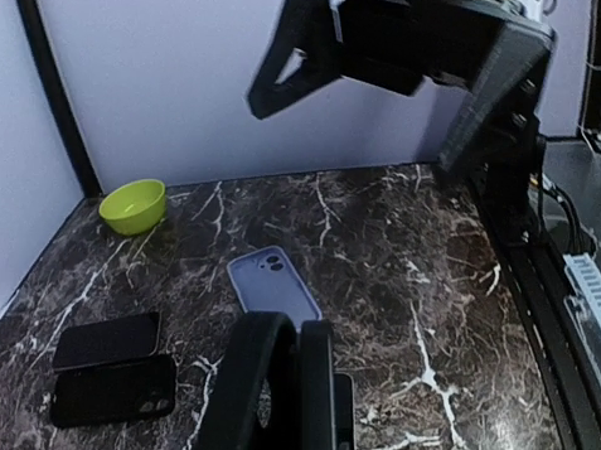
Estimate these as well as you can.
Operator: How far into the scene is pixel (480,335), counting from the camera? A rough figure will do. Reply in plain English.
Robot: Looking through the camera, pixel (480,335) is about 16 inches away.
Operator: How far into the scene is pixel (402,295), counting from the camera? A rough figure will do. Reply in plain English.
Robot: Looking through the camera, pixel (402,295) is about 19 inches away.
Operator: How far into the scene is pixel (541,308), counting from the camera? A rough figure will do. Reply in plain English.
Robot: Looking through the camera, pixel (541,308) is about 17 inches away.
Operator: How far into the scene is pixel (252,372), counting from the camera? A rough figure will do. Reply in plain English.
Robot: Looking through the camera, pixel (252,372) is about 4 inches away.
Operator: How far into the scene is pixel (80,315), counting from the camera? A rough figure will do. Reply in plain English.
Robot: Looking through the camera, pixel (80,315) is about 20 inches away.
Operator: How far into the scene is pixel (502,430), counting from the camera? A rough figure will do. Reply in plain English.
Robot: Looking through the camera, pixel (502,430) is about 13 inches away.
